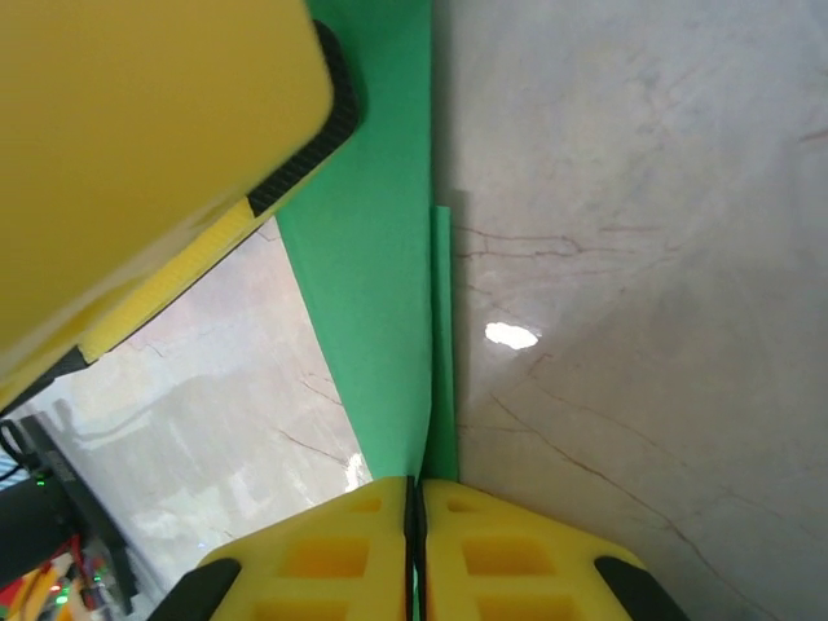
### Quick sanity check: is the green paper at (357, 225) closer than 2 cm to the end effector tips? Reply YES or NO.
NO.

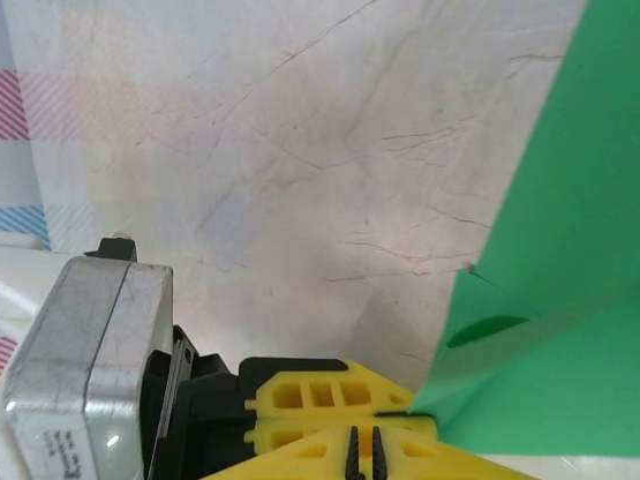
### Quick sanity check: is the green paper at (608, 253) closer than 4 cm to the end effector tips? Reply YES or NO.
NO.

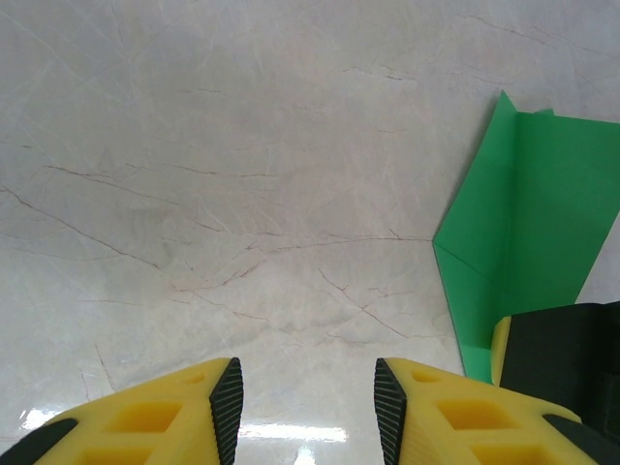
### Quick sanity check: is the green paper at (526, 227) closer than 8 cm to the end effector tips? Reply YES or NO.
NO.

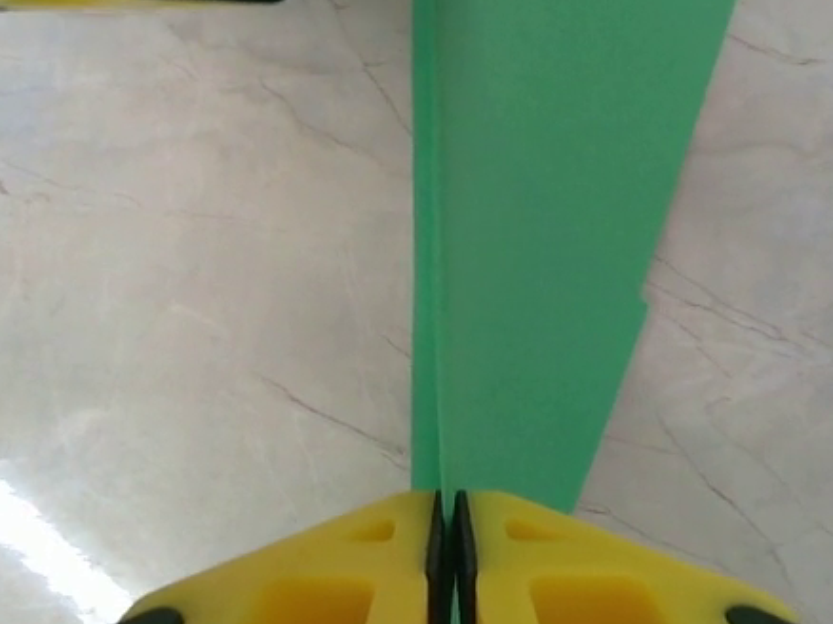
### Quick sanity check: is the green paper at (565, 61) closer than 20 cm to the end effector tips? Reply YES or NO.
YES.

